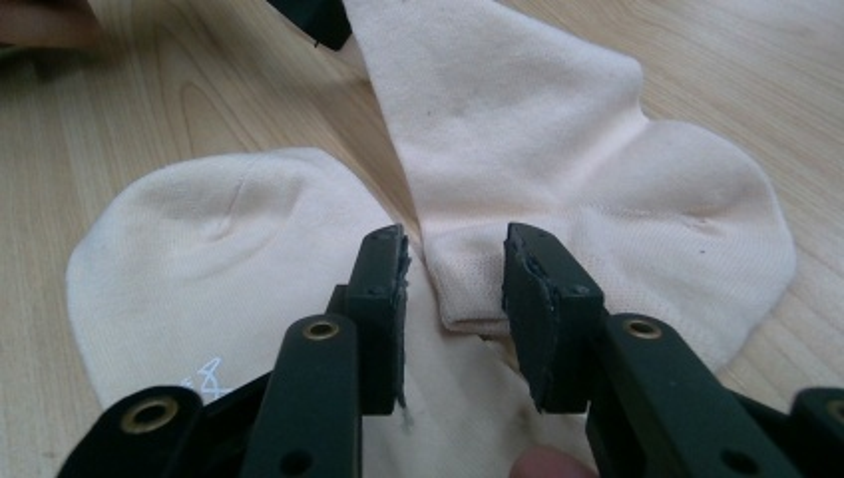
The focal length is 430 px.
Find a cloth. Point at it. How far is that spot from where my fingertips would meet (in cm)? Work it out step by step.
Where the fingertips would meet: pixel (455, 263), depth: about 11.2 cm
Cloth: pixel (532, 146), depth: about 10.4 cm
Ahead = object depth - fingertip depth = 10.4 - 11.2 = -0.8 cm
Right of the fingertips: about 1.8 cm
Down from the fingertips: about -2.9 cm
Straight-line distance = sqrt(ahead^2 + right^2 + down^2) = sqrt((-0.8)^2 + 1.8^2 + (-2.9)^2) = 3.5 cm
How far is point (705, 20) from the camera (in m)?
0.180
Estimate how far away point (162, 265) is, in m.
0.121
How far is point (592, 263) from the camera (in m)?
0.094
